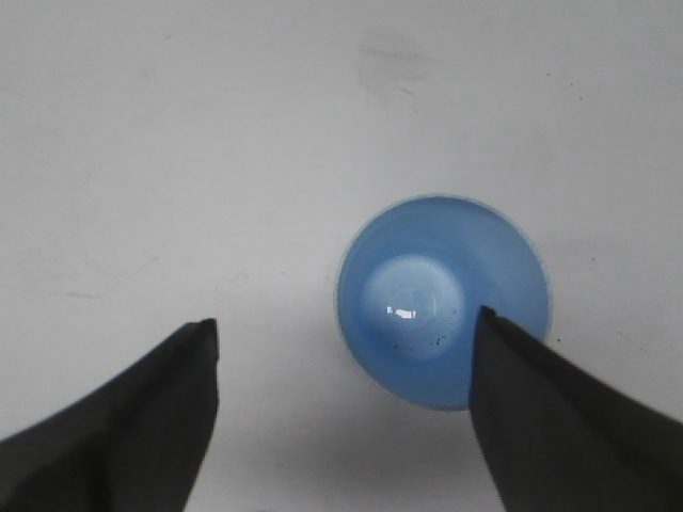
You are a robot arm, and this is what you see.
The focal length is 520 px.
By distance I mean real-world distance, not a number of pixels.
Q: what is distance between the spot at pixel (308, 82) and the spot at pixel (317, 120)
Roughly is fine.
A: Approx. 2 centimeters
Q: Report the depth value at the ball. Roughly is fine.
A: No ball in this image
Q: Measure the straight-line distance from the spot at pixel (424, 42) to the spot at pixel (435, 371). Roughly is fine.
A: Approx. 17 centimeters
Q: Locate the cup and estimate the distance from the camera (centimeters).
A: (443, 300), 26 centimeters
